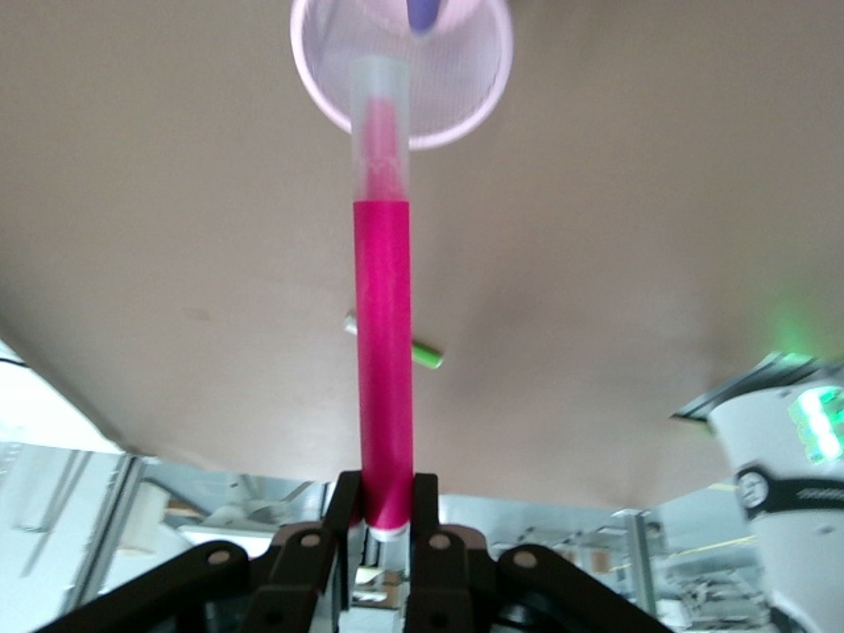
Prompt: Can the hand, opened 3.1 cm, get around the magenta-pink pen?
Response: yes

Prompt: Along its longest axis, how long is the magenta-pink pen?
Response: about 13 cm

